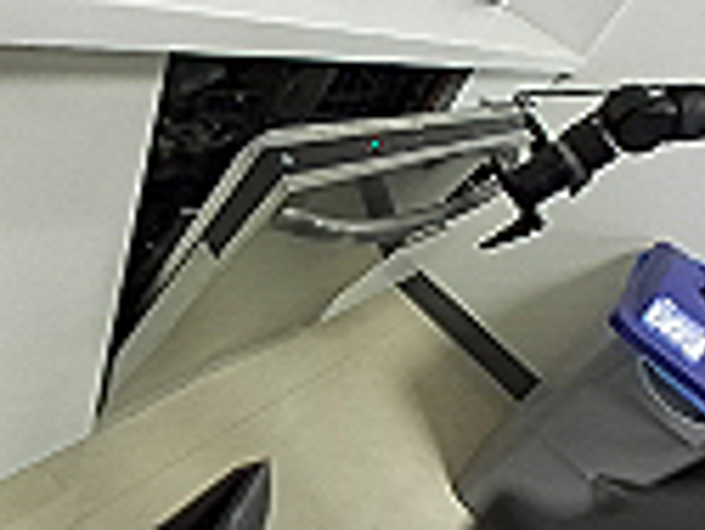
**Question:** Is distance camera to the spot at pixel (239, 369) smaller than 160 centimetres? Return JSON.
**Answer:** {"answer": true}

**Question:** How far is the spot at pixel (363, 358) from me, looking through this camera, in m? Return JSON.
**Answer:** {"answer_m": 1.478}

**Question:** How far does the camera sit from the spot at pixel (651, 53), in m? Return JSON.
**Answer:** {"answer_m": 1.188}

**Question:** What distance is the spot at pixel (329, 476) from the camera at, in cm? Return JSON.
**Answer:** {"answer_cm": 116.2}

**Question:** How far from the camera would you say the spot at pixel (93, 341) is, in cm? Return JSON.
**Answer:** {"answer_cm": 72.1}

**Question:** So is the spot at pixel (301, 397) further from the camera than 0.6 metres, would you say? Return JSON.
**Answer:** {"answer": true}

